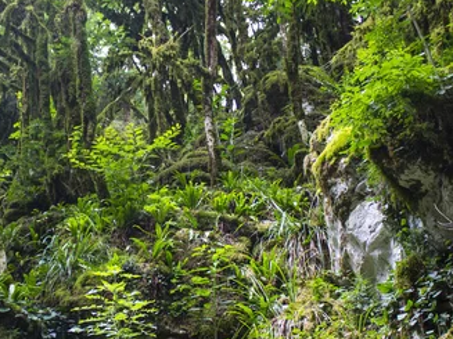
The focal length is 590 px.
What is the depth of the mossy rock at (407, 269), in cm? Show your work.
Edge pixels: (409, 254), (409, 289)
True size ≈ 25.9 cm
Apparent size = 289 − 254 = 35 px
Depth = focal length × true size ÷ apparent size = 590 × 25.9 ÷ 35 = 436.6 cm
